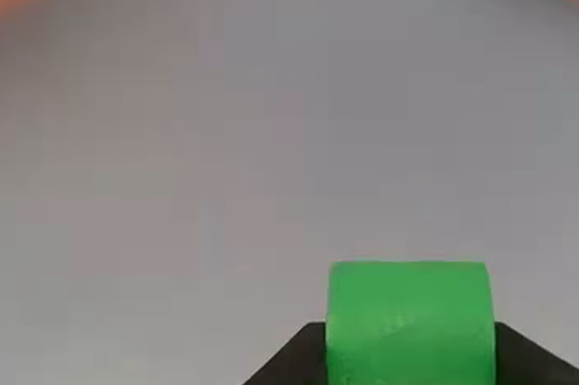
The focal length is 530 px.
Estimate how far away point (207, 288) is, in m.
0.191
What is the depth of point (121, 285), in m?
0.189
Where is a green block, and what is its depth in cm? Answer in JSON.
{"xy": [410, 322], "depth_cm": 9.1}
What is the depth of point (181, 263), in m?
0.185
